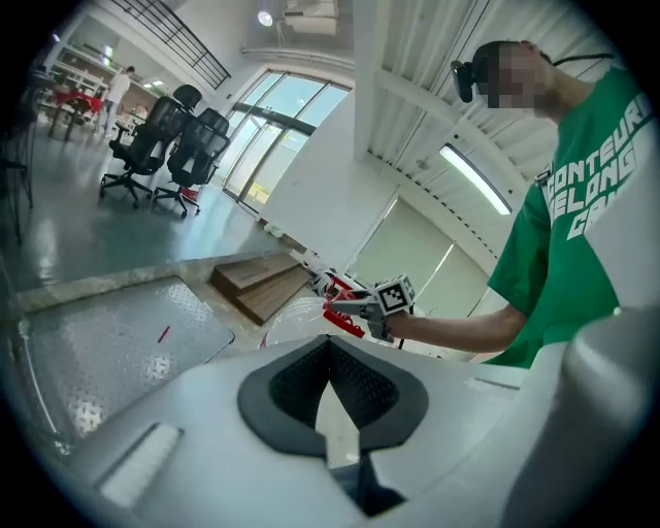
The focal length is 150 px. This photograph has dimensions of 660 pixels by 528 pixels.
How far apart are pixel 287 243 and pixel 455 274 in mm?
4009

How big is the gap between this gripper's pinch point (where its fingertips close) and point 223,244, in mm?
1828

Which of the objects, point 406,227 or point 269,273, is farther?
point 406,227

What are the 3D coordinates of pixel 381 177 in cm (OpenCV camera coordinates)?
(107.7, -175.1, 295.1)

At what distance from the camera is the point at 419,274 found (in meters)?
3.283

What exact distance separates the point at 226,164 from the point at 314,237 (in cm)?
356.6

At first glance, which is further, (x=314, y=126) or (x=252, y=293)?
(x=314, y=126)

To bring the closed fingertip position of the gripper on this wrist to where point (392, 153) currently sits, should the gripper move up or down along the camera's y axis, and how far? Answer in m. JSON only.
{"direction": "up", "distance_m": 2.035}

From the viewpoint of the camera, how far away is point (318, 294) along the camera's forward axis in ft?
8.857

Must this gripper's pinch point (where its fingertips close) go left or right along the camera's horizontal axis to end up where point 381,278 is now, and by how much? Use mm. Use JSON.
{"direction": "right", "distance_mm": 1148}

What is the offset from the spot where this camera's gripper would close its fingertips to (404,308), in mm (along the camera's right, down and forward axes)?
(170, 58, 230)

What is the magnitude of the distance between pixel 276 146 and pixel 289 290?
3.728m

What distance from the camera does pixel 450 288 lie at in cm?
321.9

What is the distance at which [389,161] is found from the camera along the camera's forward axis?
2729 mm

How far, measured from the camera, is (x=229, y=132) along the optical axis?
3430 millimetres

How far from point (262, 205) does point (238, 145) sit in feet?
7.047

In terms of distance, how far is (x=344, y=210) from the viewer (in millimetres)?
3148

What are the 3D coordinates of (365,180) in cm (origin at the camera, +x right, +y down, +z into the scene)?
(75.3, -168.3, 300.5)

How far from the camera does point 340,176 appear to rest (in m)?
3.054

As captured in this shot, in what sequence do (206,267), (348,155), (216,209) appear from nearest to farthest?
(206,267), (216,209), (348,155)

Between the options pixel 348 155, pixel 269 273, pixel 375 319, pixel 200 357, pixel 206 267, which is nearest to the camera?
pixel 375 319

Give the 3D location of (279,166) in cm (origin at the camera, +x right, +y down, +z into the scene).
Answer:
(-123.6, -238.7, 347.5)

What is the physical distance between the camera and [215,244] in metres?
1.384

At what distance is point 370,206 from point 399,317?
10.170 feet

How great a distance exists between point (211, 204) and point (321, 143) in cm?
258.6

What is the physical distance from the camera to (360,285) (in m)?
3.411

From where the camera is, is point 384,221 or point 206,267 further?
point 384,221
